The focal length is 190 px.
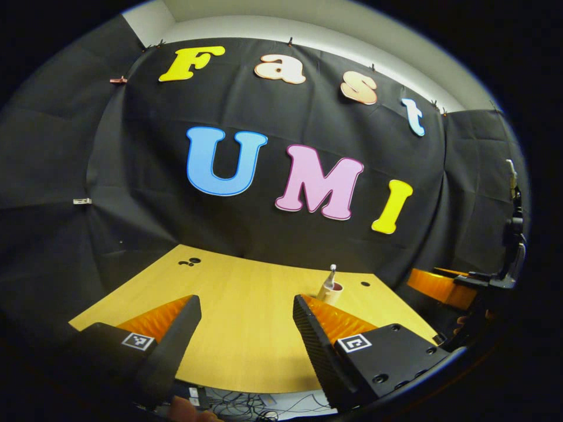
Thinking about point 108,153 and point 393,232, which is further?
point 393,232

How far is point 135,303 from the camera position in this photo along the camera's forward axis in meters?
0.386

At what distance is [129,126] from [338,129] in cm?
98.7

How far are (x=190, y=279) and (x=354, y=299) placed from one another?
28.79 inches

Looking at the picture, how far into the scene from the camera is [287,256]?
0.869 metres

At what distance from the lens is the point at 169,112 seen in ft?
2.022

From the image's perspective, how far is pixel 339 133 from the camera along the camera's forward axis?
738 mm

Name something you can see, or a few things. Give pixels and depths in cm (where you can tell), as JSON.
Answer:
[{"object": "wooden desktop", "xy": [238, 351], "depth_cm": 36.0}, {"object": "cup", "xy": [330, 291]}]

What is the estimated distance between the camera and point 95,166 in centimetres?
53.3

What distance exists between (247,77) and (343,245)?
99.4cm

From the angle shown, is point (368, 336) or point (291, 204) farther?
point (291, 204)

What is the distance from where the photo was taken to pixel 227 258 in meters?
0.935

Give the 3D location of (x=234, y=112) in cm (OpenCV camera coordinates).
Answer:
(-17.6, -46.9, 66.8)

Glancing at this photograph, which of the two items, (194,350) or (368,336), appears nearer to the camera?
(368,336)

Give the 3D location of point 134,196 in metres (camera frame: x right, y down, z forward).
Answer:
(-0.667, -0.082, 0.667)

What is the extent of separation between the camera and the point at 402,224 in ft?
2.849

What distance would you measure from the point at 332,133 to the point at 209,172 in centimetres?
55.7

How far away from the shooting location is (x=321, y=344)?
0.264ft
